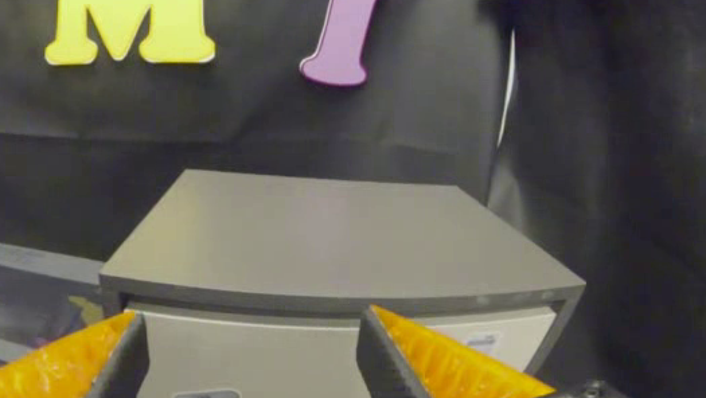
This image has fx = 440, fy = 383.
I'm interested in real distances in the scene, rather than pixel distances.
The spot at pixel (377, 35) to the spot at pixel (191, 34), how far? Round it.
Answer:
35 cm
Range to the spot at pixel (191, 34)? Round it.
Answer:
69 cm
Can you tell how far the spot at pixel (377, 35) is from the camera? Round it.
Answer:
79 cm
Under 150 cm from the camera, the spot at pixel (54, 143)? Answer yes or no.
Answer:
Yes
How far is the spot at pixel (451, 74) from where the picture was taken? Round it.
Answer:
81 cm
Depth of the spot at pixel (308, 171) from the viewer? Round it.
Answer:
83 cm
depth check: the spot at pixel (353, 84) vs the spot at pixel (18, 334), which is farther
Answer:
The spot at pixel (353, 84)
